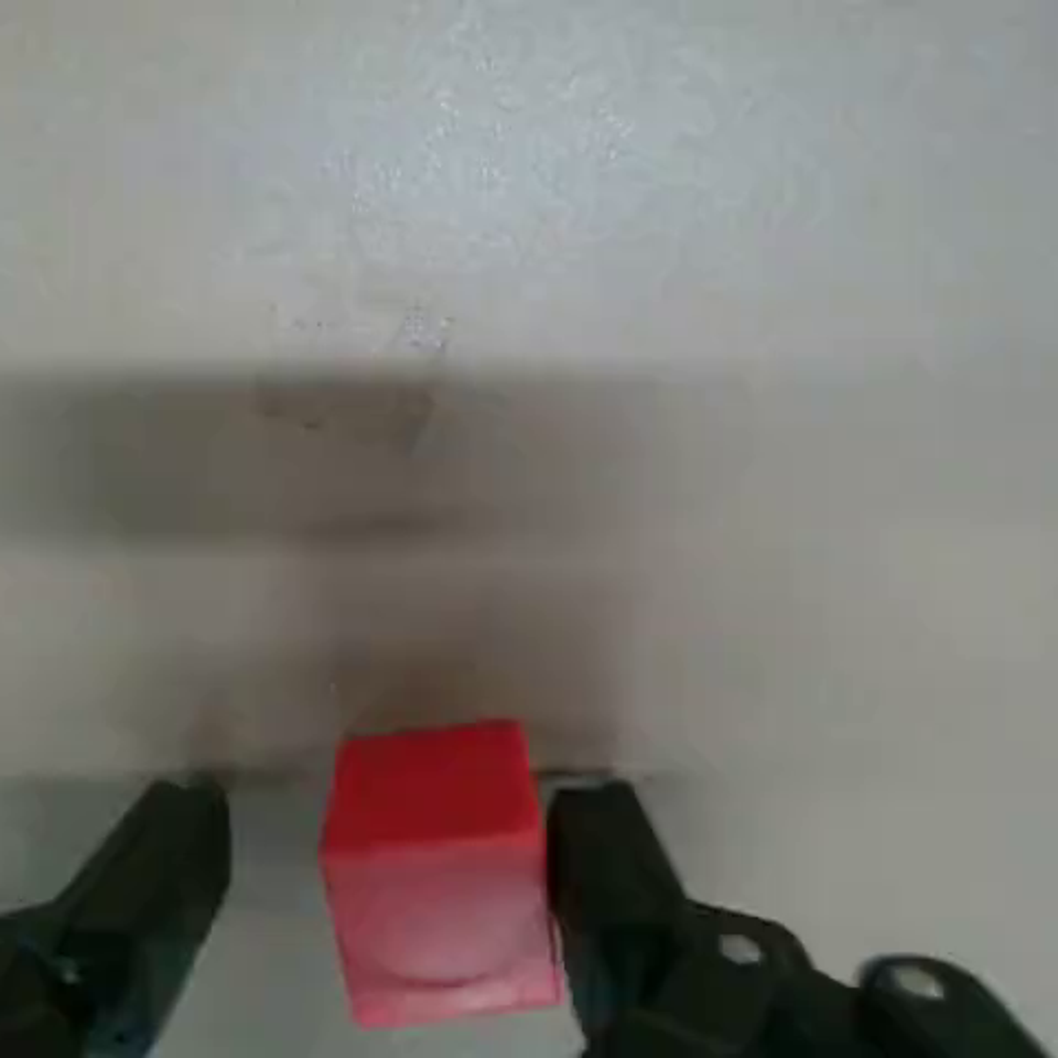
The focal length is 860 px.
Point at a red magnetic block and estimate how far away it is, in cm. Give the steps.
Pixel: (433, 832)
Opposite edges: (417, 733), (454, 1015)
Size in pixels = sqrt((454 - 417)**2 + (1015 - 733)**2) = 284 px
Actual size ~ 4.6 cm
Depth = focal length * actual size / size in pixels = 860 * 4.6 / 284 = 13.9 cm
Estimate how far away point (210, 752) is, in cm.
16.0
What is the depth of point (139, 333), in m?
0.140
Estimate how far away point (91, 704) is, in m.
0.157
